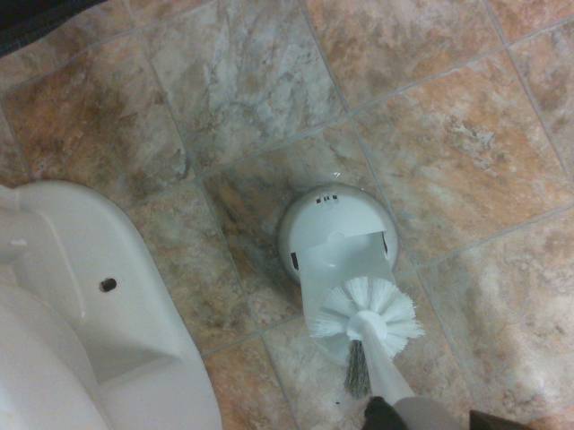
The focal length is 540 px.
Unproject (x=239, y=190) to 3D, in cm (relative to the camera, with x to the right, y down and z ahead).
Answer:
(-5.7, -2.3, 64.6)

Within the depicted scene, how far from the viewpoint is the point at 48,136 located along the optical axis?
0.67 metres

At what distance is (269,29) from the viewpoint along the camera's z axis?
0.65 meters

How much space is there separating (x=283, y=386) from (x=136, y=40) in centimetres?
44.7

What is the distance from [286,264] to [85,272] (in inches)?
9.15

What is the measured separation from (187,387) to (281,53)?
1.298 ft

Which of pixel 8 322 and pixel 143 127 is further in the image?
pixel 143 127

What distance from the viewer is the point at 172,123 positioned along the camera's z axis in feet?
2.16

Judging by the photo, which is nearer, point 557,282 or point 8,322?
point 8,322

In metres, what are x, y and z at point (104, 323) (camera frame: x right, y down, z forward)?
(-0.209, 0.131, 0.624)

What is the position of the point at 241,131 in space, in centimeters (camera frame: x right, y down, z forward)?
(-5.6, -9.4, 65.0)

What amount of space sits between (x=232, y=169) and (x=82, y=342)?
10.24 inches

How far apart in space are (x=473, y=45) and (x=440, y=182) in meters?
0.16

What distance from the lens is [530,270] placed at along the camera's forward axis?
606 millimetres

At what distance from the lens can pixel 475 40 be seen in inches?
24.77

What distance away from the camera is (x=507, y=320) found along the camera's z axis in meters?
0.60

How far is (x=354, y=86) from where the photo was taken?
0.64 m

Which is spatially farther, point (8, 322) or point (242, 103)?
point (242, 103)

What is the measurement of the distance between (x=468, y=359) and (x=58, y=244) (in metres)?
0.48

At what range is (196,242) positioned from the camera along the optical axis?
64.6cm

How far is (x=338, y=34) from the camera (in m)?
0.64
